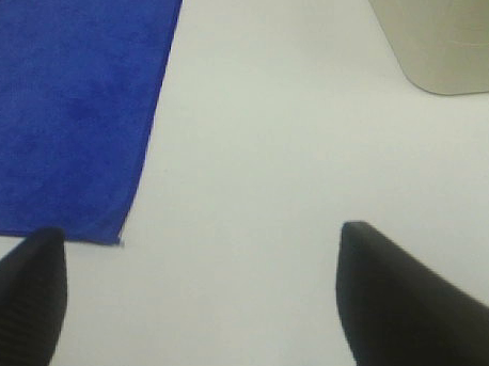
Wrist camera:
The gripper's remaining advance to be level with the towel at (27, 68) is 37 centimeters.
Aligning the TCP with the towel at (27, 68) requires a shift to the left.
